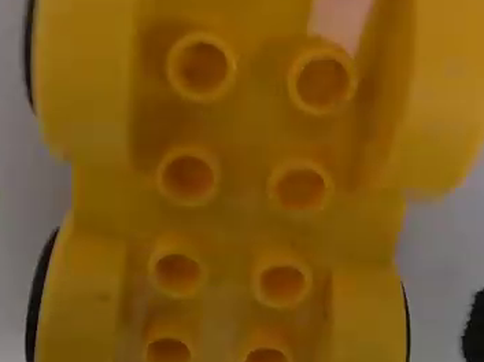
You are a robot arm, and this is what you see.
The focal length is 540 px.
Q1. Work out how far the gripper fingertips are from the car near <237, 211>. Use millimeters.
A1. 28

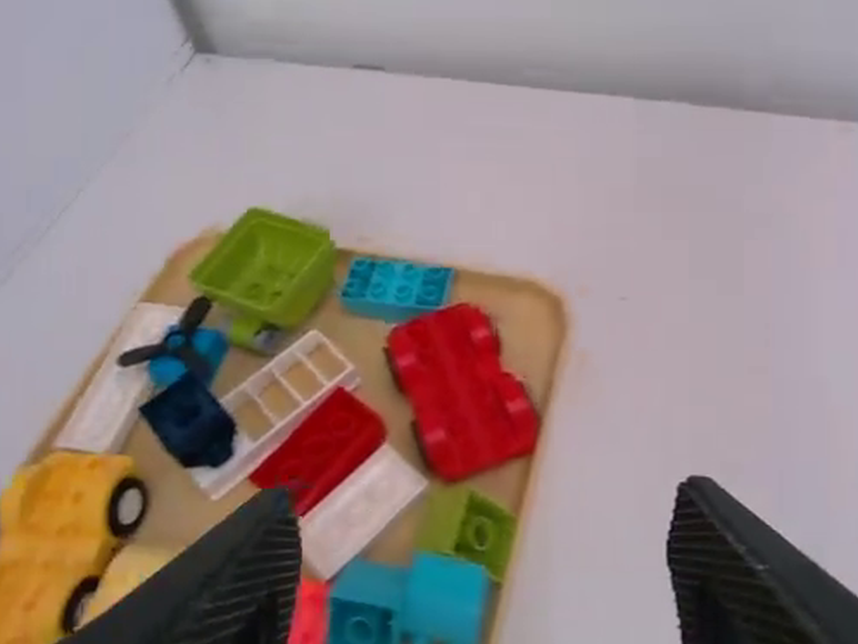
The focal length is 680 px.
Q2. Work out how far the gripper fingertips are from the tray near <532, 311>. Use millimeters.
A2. 308

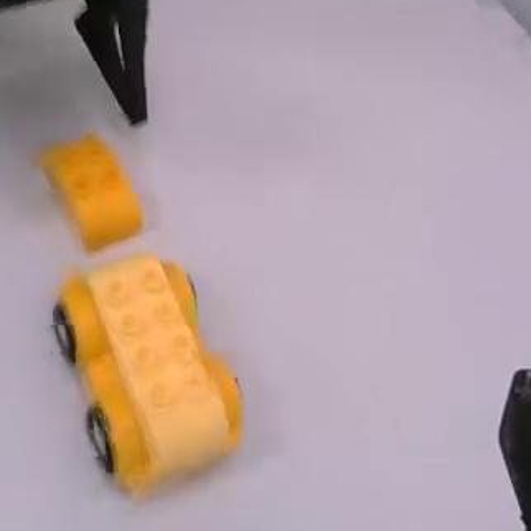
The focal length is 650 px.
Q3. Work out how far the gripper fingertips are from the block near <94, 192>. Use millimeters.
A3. 233

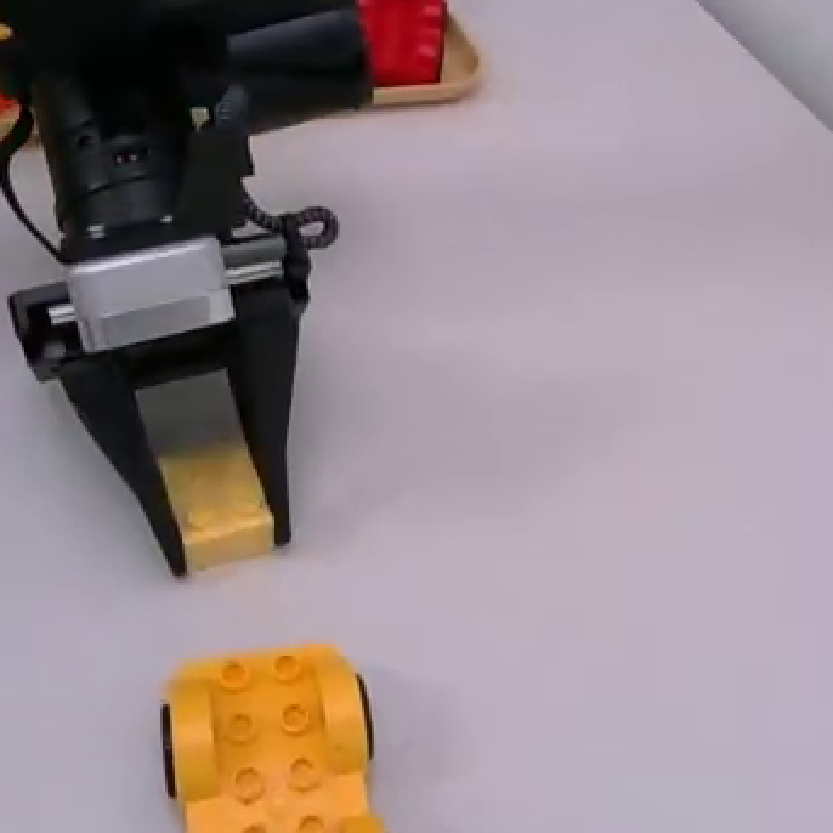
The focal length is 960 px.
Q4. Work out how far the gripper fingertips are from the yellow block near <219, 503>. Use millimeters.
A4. 247

